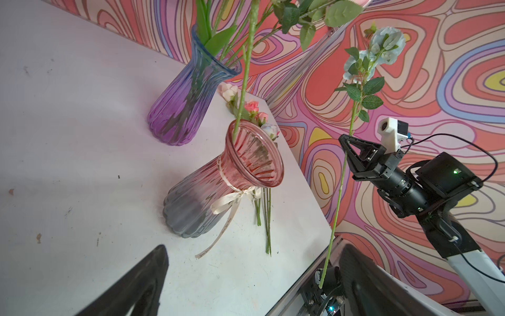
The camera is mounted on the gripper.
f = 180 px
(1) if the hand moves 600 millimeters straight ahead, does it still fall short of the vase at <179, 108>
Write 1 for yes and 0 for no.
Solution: 0
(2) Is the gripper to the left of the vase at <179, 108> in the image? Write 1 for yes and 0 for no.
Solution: 0
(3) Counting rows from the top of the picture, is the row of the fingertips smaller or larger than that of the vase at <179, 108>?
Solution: larger
